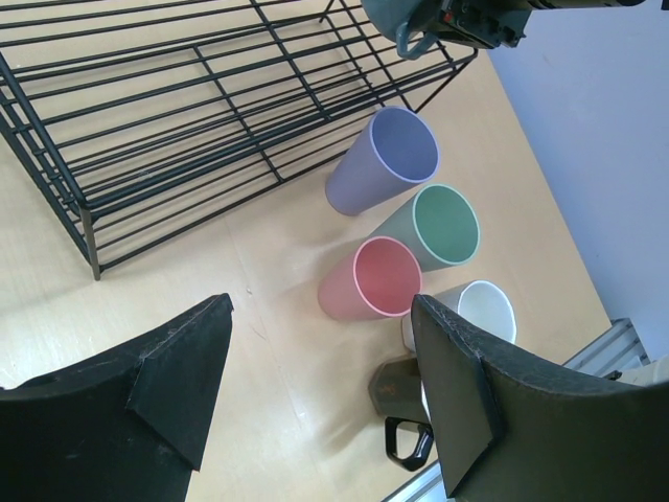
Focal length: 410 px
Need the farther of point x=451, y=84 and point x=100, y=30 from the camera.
Point x=451, y=84.
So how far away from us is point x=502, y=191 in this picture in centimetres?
67.5 centimeters.
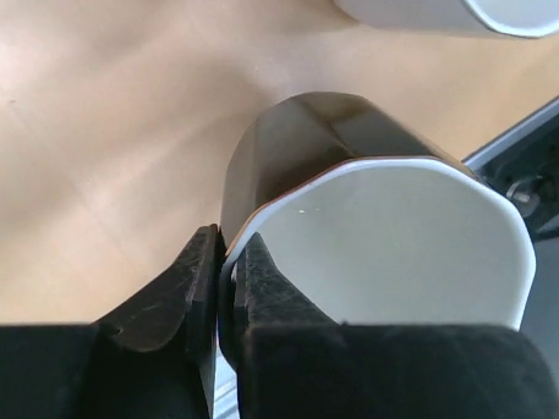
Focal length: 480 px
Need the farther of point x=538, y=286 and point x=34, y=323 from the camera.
Point x=538, y=286.
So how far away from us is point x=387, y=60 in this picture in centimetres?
28.3 centimeters.
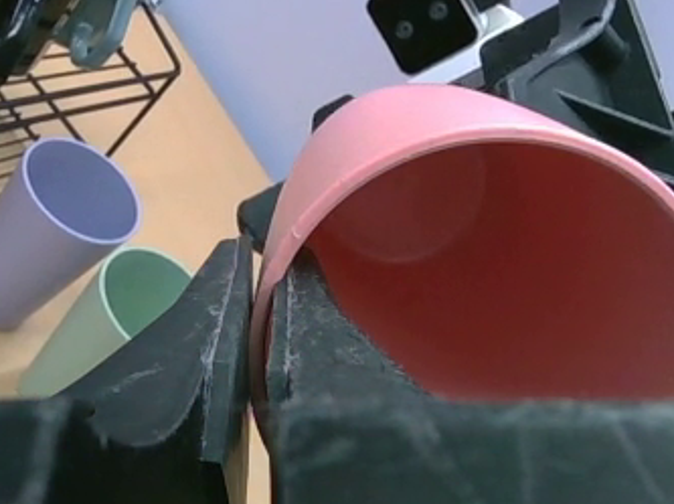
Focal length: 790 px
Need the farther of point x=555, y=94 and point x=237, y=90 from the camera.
Point x=237, y=90.
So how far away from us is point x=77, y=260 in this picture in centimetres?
49.6 centimeters.
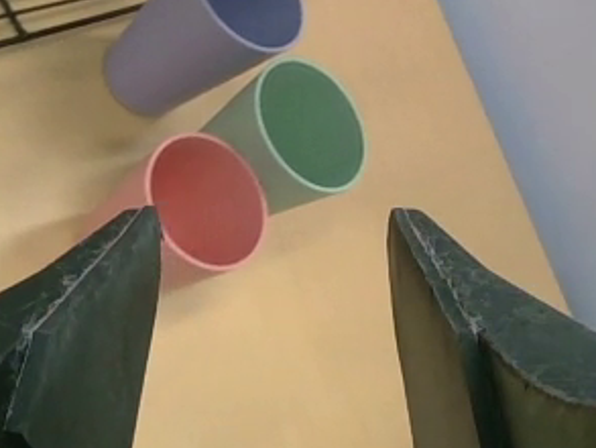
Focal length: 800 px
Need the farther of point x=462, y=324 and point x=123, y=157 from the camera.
Point x=123, y=157.
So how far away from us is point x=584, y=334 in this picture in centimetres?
8.8 centimeters.
